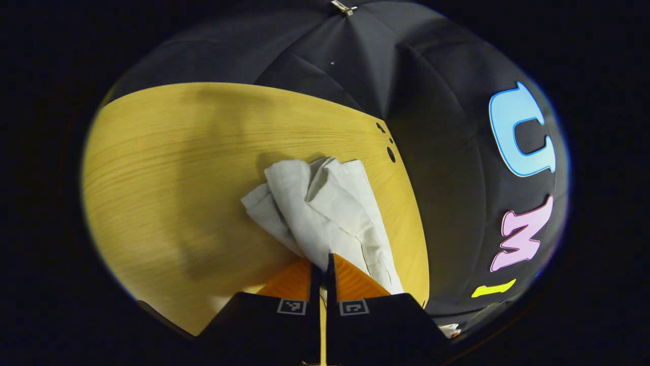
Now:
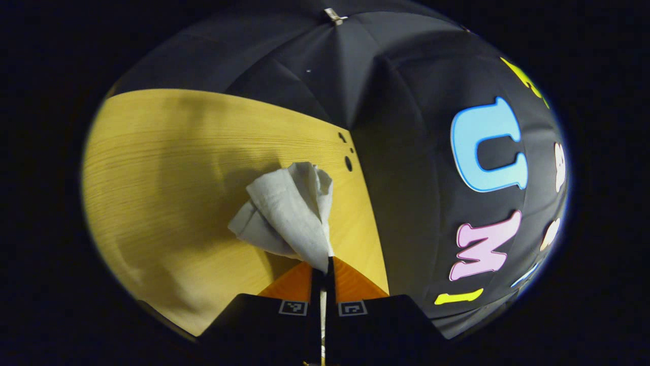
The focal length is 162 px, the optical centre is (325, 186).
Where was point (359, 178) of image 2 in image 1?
[402, 169]
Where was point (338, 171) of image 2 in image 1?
[384, 163]
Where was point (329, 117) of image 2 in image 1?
[362, 108]
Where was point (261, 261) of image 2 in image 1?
hidden
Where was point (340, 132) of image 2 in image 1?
[377, 122]
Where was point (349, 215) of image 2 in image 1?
[399, 210]
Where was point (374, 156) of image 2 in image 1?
[414, 145]
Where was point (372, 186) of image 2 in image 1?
[415, 177]
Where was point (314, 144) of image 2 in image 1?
[358, 136]
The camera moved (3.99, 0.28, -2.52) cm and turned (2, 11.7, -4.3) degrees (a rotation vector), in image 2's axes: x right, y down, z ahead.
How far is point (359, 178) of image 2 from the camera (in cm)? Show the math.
Same point in image 1: (402, 169)
Lens distortion: too large to triangulate
Depth by eye ≈ 63.2 cm
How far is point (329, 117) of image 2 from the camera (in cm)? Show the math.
Same point in image 1: (362, 108)
Lens distortion: too large to triangulate
Depth by eye ≈ 68.6 cm
